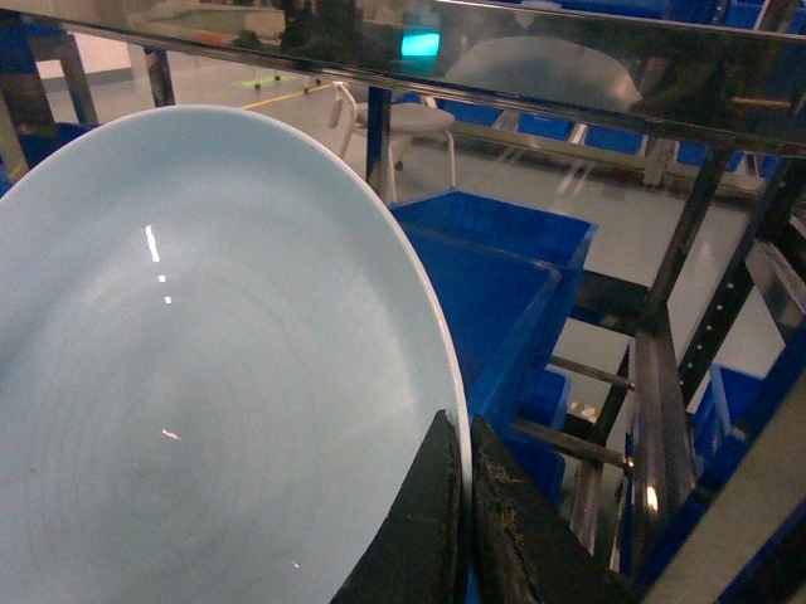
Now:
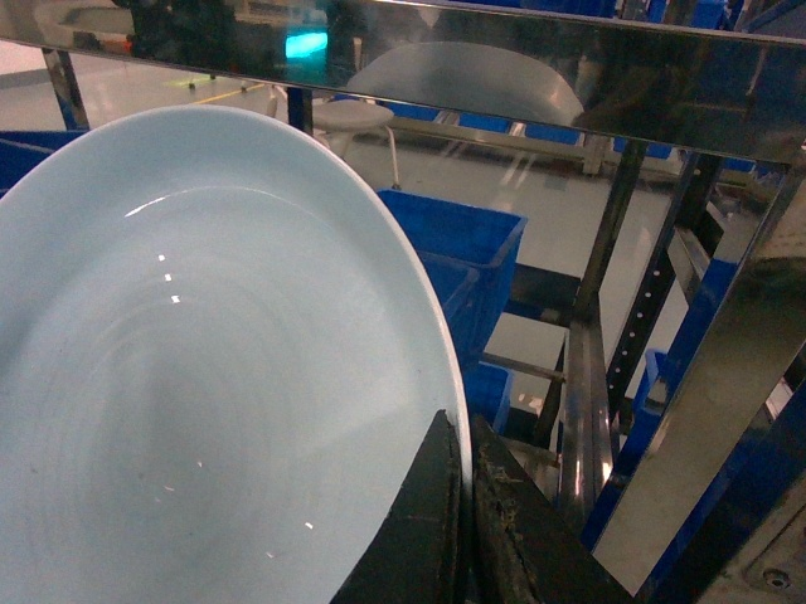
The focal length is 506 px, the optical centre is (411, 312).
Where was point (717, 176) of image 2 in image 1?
[803, 190]
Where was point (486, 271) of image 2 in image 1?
[565, 273]
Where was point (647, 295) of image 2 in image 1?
[719, 307]
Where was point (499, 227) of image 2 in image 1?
[567, 231]
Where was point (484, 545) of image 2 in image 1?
on the gripper
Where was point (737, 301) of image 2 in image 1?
out of view
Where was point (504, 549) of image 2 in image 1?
on the gripper
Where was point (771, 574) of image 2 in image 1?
out of view
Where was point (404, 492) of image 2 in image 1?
on the gripper
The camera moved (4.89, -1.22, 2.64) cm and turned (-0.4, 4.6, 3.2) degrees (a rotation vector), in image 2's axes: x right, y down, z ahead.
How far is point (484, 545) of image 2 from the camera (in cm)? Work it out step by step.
Same point in image 1: it moves with the camera, so can't triangulate
Estimated depth ~ 7.8 cm
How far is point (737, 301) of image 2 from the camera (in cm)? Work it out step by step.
Same point in image 1: out of view, so can't triangulate
Estimated depth ~ 21.0 cm
